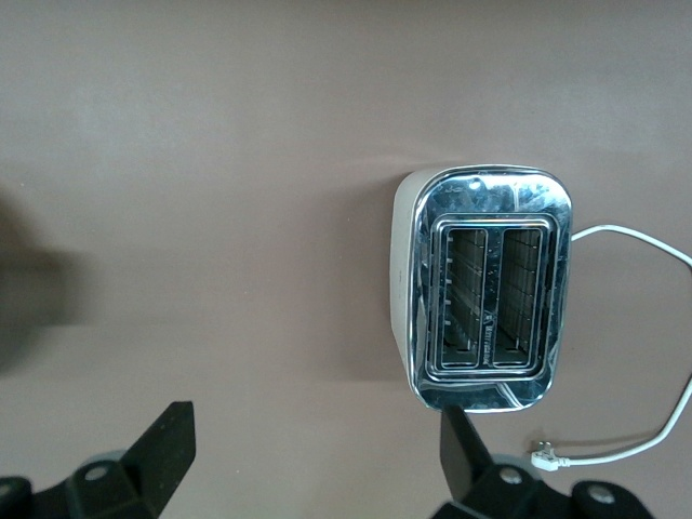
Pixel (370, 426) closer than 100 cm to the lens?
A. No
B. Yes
B. Yes
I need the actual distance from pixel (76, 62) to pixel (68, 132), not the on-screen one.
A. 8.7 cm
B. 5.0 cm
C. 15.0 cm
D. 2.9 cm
A. 8.7 cm
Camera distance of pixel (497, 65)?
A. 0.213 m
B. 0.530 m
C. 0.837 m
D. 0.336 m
B. 0.530 m
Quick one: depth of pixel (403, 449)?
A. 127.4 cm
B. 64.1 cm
B. 64.1 cm
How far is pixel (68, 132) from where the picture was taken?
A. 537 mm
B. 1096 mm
A. 537 mm
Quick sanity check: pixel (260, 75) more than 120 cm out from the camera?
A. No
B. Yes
A. No
